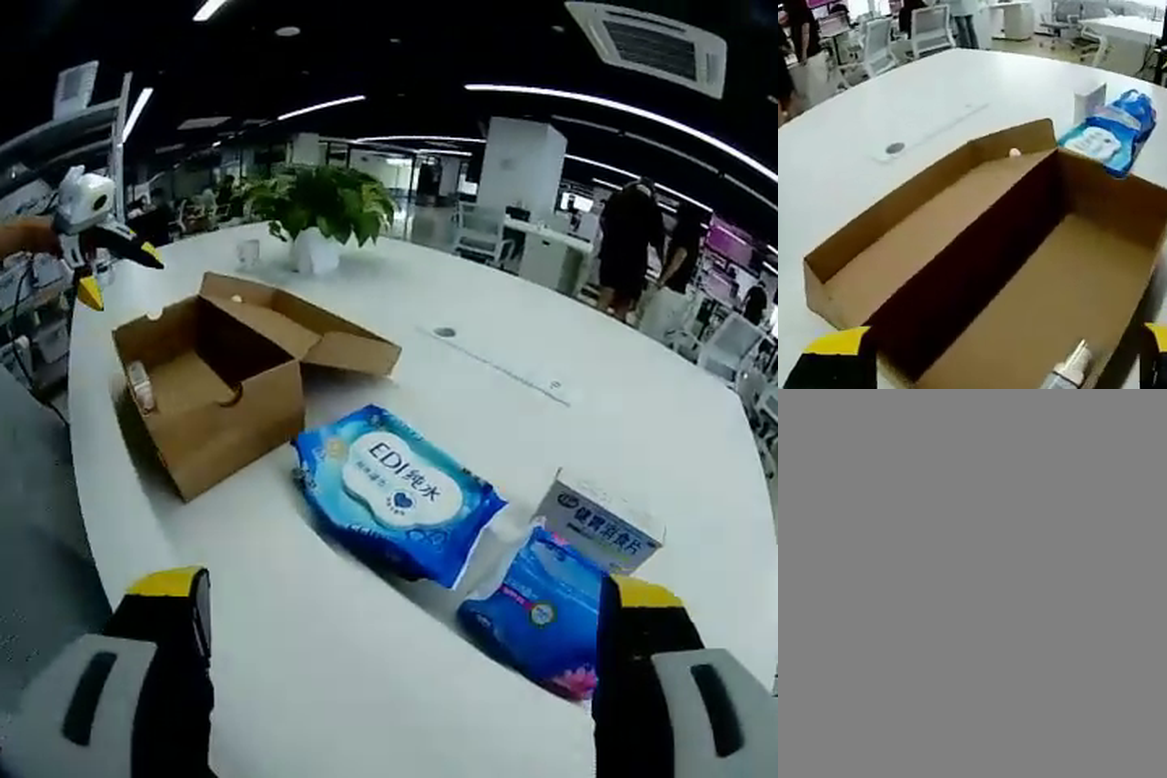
distance from camera to the brown cardboard shoe box at (1013, 275) (centimetres) = 30.4
depth difference (the spot at pixel (816, 48) farther than the white table at (823, 180)) (centimetres) = 163.0
3D distance between the spot at pixel (1015, 46) and the brown cardboard shoe box at (1013, 275) (centimetres) = 463.2
3D dist the white table at (823, 180) to the spot at pixel (1146, 358) (centimetres) = 56.5
the spot at pixel (1035, 358) z-depth (centimetres) = 22.9
